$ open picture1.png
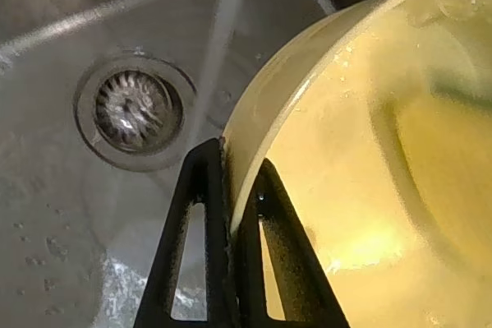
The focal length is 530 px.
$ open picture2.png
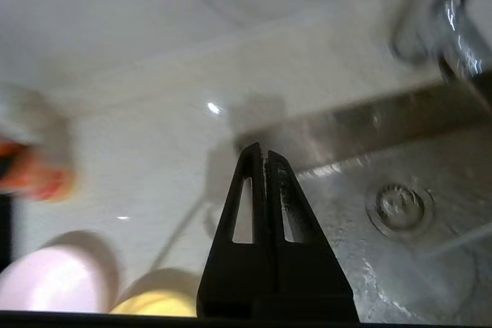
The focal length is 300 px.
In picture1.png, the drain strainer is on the left.
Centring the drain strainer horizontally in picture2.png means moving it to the left.
